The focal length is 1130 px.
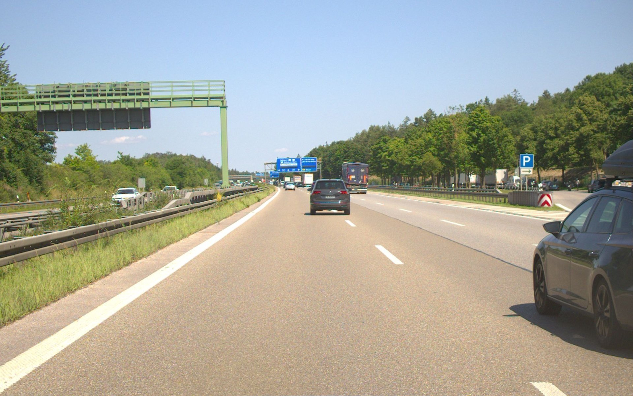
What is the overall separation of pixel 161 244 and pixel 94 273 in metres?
8.05

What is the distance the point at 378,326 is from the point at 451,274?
7066 millimetres

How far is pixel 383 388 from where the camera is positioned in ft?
28.7

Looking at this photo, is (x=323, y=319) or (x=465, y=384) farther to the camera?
(x=323, y=319)

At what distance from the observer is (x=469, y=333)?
11826mm

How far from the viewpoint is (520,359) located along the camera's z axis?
33.1 ft

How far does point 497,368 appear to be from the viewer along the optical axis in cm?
959

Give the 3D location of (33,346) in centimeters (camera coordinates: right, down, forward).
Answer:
(-270, 145, 1085)

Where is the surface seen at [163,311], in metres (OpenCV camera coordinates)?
(-1.84, 1.42, 13.78)

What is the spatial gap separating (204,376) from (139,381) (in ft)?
1.81

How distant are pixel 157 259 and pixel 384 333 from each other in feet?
37.4

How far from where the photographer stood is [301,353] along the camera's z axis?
1038 cm

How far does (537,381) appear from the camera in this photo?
8.94 meters

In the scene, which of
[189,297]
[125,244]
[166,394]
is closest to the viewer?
[166,394]

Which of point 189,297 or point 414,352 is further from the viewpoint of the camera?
point 189,297

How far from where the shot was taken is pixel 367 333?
11.9 metres

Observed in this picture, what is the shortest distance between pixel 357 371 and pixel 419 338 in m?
2.25

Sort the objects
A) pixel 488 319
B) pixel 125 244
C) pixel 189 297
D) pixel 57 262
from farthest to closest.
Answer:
pixel 125 244
pixel 57 262
pixel 189 297
pixel 488 319

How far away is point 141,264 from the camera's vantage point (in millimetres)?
20488

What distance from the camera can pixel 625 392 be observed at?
8.49 metres

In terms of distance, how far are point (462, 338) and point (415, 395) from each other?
3.18 metres

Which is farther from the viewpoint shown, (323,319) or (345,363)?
(323,319)

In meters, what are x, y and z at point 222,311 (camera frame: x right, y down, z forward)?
(-1.13, 1.43, 13.81)
